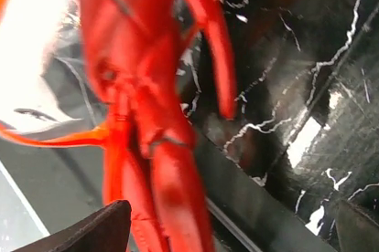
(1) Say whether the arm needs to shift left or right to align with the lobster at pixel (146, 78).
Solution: left
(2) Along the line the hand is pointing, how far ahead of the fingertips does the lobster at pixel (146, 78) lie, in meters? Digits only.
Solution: 0.040
